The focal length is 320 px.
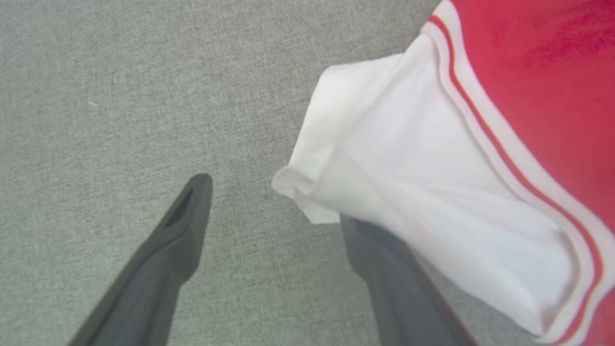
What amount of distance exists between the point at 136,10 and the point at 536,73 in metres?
0.208

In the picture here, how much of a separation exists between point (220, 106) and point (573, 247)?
16.6 centimetres

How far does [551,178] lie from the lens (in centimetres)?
13.4

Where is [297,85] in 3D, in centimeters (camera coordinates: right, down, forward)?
(-0.5, -4.3, 15.3)

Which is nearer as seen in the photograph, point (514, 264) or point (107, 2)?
point (514, 264)

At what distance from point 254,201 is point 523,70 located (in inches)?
5.22

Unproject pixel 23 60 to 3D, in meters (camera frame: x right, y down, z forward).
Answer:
(-0.177, -0.070, 0.177)

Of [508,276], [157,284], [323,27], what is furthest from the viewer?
[323,27]

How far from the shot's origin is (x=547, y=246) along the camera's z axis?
0.132 metres

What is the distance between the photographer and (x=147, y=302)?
0.213 ft

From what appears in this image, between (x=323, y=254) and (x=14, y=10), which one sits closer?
(x=323, y=254)

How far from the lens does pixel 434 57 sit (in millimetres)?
141

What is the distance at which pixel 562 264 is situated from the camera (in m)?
0.132

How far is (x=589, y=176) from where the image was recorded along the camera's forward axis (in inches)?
5.17

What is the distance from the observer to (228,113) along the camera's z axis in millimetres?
155

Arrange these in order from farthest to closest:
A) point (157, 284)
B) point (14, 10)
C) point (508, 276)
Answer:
point (14, 10), point (508, 276), point (157, 284)

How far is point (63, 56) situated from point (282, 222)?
0.164m

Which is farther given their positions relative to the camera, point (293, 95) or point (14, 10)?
point (14, 10)

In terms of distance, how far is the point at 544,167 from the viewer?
13.4 centimetres

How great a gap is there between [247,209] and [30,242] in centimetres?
12.3

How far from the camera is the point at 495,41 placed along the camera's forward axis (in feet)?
0.460

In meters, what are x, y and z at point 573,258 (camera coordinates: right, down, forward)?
(0.107, 0.035, 0.131)

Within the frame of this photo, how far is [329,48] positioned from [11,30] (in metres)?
0.210
